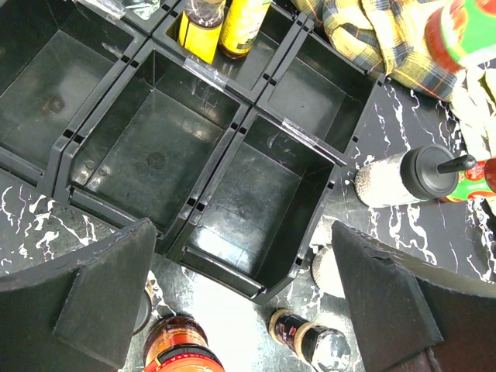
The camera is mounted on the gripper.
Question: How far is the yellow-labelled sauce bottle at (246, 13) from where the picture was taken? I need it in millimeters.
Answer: 326 millimeters

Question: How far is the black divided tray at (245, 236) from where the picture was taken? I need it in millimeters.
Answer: 368 millimeters

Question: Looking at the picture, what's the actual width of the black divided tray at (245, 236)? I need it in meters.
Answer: 0.117 meters

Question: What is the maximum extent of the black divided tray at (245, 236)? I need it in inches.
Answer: 6.8 inches

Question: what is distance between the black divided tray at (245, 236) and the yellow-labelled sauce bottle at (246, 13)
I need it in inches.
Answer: 9.9 inches

